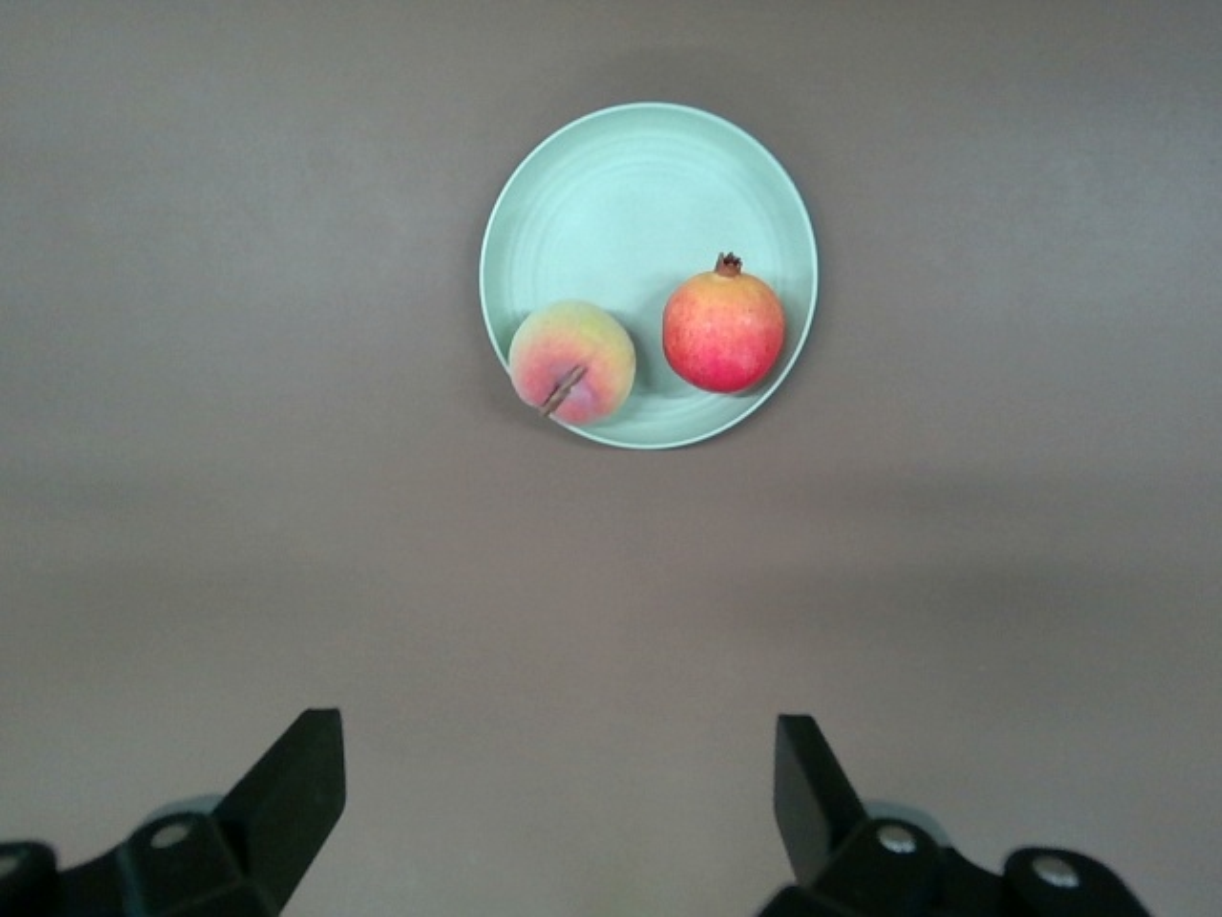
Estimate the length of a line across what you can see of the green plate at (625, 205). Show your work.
Real size ≈ 22.7 cm
Edges: (530, 152), (771, 393)
Size in pixels = √((771 - 530)² + (393 - 152)²) = 341 px
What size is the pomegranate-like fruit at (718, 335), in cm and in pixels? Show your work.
Real size ≈ 7.6 cm
Edges: (680, 374), (769, 284)
Size in pixels = √((769 - 680)² + (374 - 284)²) = 127 px
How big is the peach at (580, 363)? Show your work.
Real size ≈ 8.1 cm
Edges: (511, 341), (633, 381)
Size in pixels = √((633 - 511)² + (381 - 341)²) = 128 px
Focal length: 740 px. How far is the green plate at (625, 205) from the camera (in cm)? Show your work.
Depth = focal length × real size / size in pixels = 740 × 22.7 / 341 = 49.3 cm
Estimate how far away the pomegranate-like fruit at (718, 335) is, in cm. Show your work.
Depth = focal length × real size / size in pixels = 740 × 7.6 / 127 = 44.3 cm
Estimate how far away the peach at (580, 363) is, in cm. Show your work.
Depth = focal length × real size / size in pixels = 740 × 8.1 / 128 = 46.8 cm
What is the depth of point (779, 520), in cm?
54.3
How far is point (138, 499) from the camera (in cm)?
56.6
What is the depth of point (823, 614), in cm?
55.4
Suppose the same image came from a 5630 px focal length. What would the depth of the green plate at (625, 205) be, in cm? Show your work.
Depth = focal length × real size / size in pixels = 5630 × 22.7 / 341 = 374.8 cm
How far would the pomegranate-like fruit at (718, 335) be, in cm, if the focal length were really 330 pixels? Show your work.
Depth = focal length × real size / size in pixels = 330 × 7.6 / 127 = 19.7 cm
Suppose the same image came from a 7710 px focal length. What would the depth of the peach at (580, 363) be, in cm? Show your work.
Depth = focal length × real size / size in pixels = 7710 × 8.1 / 128 = 487.9 cm
